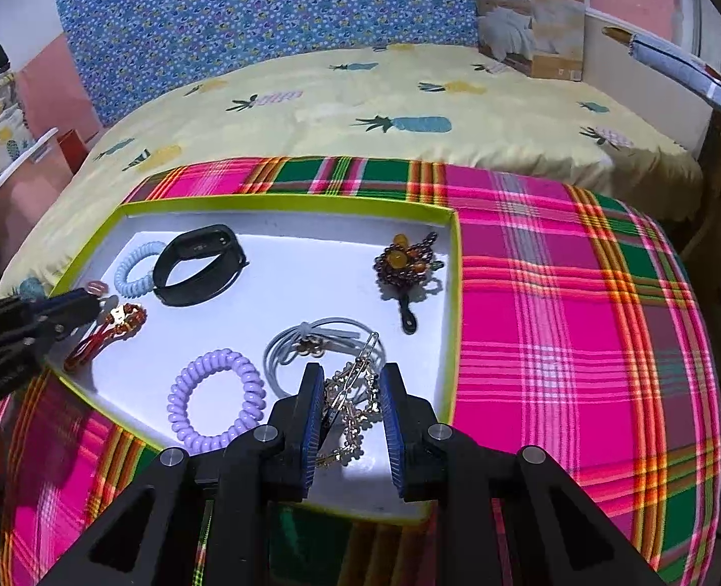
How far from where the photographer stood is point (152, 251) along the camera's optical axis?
20.6 cm

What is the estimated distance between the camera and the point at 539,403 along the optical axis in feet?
0.406

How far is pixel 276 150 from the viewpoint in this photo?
0.437 metres

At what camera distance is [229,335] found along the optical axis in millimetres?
158

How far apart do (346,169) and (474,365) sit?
188mm

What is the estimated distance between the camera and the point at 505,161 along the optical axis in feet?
1.310

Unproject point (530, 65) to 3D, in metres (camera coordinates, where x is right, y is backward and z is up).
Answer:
(0.627, -0.777, 0.826)

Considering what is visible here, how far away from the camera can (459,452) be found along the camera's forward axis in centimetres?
7.0

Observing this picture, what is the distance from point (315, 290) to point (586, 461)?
0.171 meters

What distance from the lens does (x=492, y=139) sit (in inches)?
17.04

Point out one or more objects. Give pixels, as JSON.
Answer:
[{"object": "grey hair ties", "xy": [296, 345]}, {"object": "gold chain", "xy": [351, 411]}]

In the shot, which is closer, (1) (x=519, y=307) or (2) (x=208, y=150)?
(1) (x=519, y=307)

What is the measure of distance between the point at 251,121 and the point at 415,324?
615mm

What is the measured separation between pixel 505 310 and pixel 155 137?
34.47 inches

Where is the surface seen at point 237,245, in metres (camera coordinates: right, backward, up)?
(-0.075, -0.179, 0.029)

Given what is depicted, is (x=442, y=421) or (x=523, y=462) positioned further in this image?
(x=442, y=421)

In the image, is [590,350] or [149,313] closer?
[590,350]

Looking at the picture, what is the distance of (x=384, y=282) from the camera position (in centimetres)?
16.0
